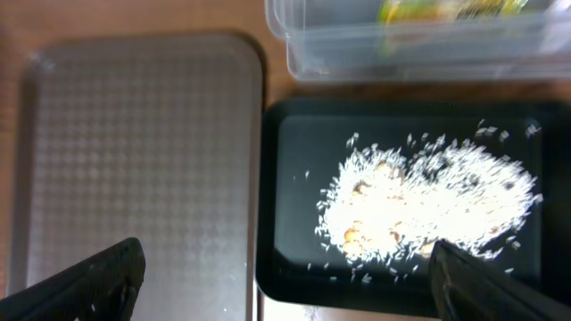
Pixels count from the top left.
[INFO] axial distance tip to the black tray at pixel (308, 127) (centimetres): 21.6
[INFO] the black tray at pixel (308, 127) horizontal offset from tool tip (centimetres): right by 2.5
